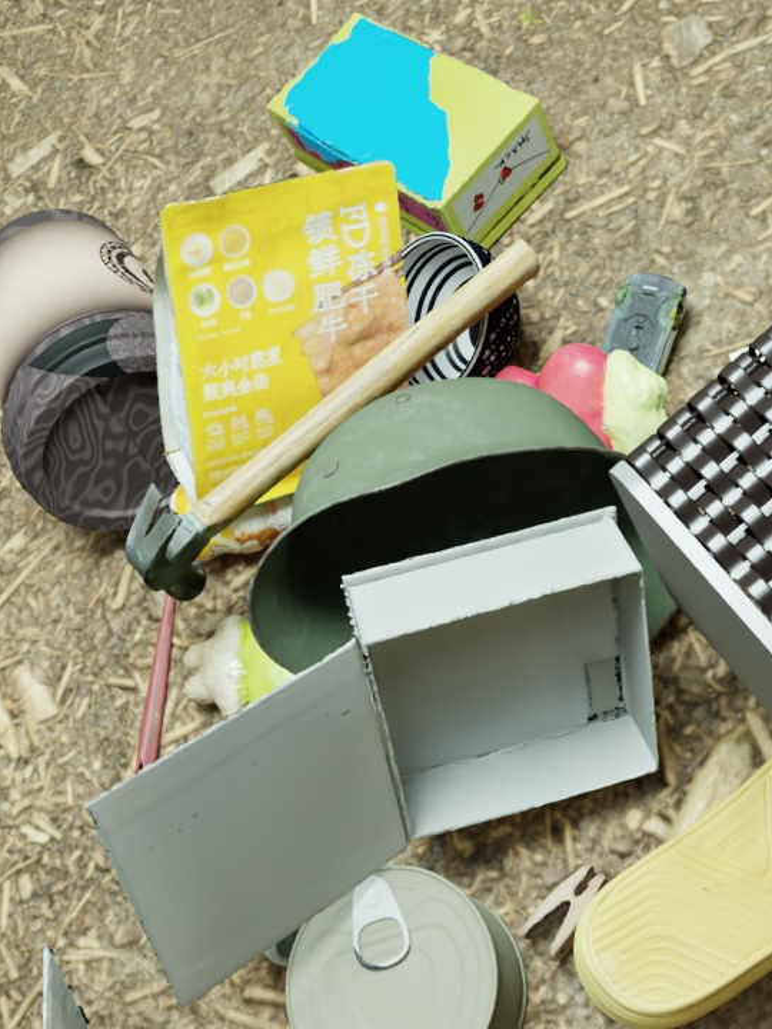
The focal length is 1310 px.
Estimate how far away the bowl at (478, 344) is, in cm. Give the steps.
Edge pixels: (451, 233), (451, 379)
Physical size ≈ 10.6 cm
Size in pixels = 379 - 233 = 146 px
Depth = focal length × physical size / size in pixels = 1310 × 10.6 / 146 = 95.1 cm
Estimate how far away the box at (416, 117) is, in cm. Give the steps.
Edge pixels: (312, 62), (535, 200)
Physical size ≈ 21.0 cm
Size in pixels = √((535 - 312)² + (200 - 62)²) = 262 px
Depth = focal length × physical size / size in pixels = 1310 × 21.0 / 262 = 105.0 cm
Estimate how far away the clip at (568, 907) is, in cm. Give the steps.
Edge pixels: (603, 873), (550, 957)
Physical size ≈ 6.0 cm
Size in pixels = √((603 - 550)² + (957 - 873)²) = 99 px
Depth = focal length × physical size / size in pixels = 1310 × 6.0 / 99 = 79.4 cm
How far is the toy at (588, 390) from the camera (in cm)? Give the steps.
Edge pixels: (507, 366), (636, 448)
Physical size ≈ 10.4 cm
Size in pixels = √((636 - 507)² + (448 - 366)²) = 153 px
Depth = focal length × physical size / size in pixels = 1310 × 10.4 / 153 = 89.0 cm
